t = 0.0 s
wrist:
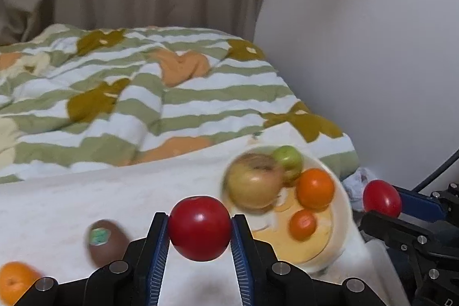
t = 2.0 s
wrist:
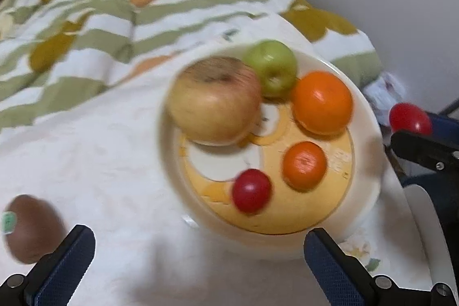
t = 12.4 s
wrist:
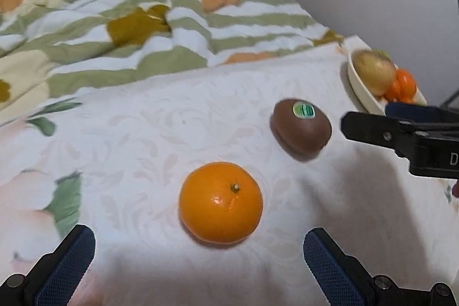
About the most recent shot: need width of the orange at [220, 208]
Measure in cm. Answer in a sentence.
The span of the orange at [220, 208] from edge to edge is 5.7 centimeters.

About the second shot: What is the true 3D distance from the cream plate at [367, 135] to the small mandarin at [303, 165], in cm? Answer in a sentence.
distance from the cream plate at [367, 135] to the small mandarin at [303, 165] is roughly 8.2 centimeters

